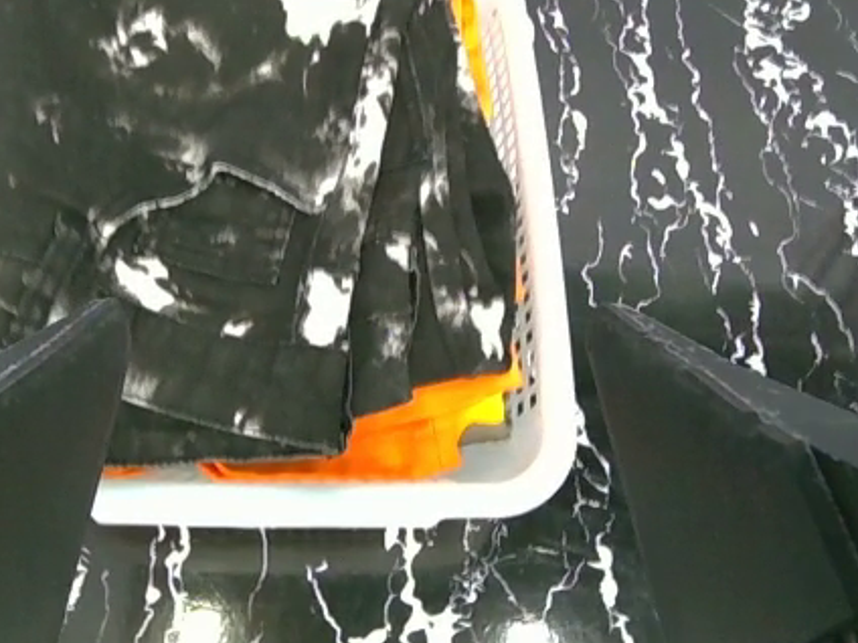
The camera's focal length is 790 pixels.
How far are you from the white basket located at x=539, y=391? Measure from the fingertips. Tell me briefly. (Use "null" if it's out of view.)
About 23.0 cm.

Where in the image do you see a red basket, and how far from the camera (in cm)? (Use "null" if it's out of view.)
null

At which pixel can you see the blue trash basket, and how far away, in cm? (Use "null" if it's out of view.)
null

